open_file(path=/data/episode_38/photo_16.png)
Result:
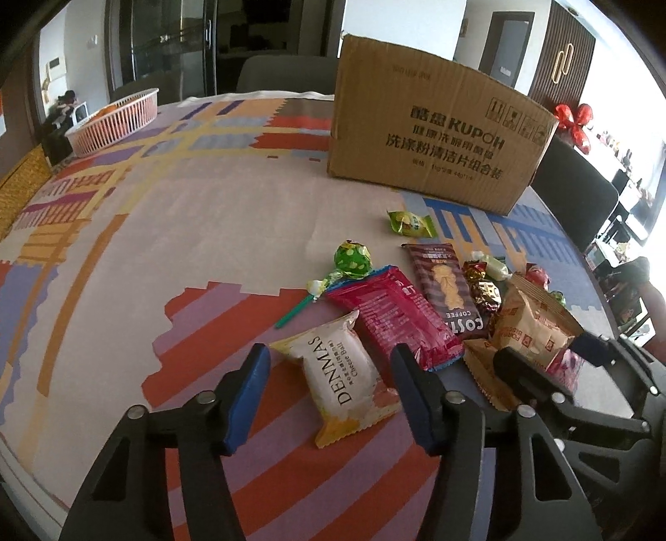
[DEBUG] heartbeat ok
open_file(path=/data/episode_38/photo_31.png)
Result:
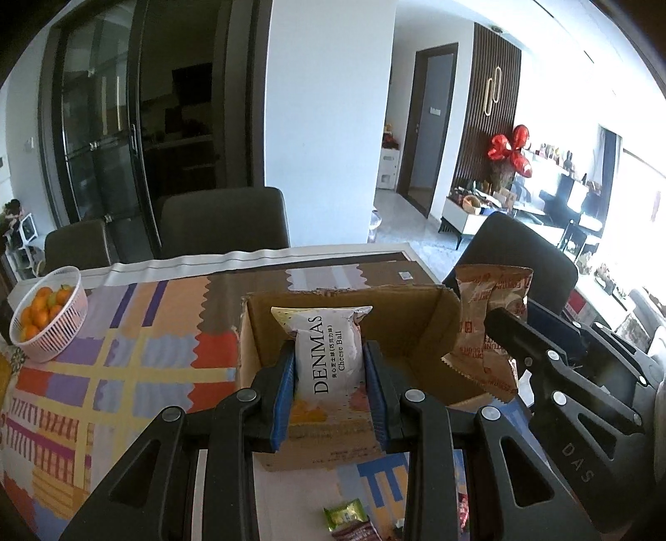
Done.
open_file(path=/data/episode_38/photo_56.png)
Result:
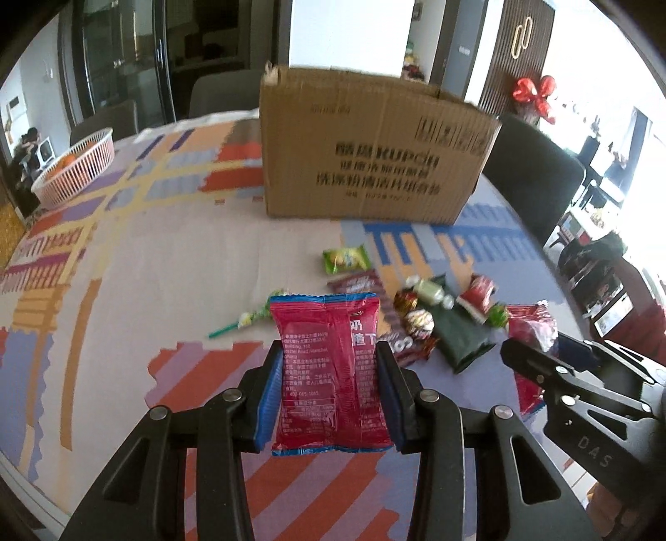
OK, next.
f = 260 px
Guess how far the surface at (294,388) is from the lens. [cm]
Roughly 10.1 cm from the viewpoint.

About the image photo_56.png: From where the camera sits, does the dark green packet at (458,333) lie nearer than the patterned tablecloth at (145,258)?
yes

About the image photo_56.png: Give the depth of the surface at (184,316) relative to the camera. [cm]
About 19.6 cm from the camera.

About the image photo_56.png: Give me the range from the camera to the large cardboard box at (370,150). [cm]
The camera is 20.8 cm from the large cardboard box at (370,150).

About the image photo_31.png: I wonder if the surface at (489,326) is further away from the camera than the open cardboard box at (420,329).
no

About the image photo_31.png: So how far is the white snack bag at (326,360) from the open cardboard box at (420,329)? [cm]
The distance is about 25.3 cm.

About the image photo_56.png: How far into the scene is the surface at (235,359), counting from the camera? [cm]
Estimated at 18.0 cm.

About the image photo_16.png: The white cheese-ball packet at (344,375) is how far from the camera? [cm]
10.9 cm from the camera.

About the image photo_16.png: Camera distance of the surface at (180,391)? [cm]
Roughly 11.5 cm from the viewpoint.

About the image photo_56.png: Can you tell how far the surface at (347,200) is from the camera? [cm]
Close to 25.7 cm.

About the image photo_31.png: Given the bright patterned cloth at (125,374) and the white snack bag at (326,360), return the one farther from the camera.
The bright patterned cloth is deeper.

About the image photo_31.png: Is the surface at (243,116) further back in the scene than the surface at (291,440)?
yes

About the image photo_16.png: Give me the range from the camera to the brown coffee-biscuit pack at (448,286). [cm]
I'd estimate 16.9 cm.

